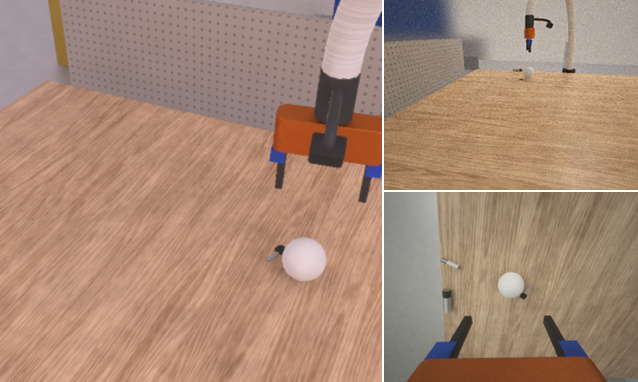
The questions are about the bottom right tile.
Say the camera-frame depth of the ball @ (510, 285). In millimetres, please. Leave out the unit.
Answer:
234
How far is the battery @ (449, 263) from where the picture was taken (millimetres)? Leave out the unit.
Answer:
263
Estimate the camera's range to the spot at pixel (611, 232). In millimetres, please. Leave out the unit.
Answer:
259
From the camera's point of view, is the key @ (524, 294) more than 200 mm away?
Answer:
Yes.
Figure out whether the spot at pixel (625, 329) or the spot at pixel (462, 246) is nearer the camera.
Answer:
spot at pixel (462, 246)
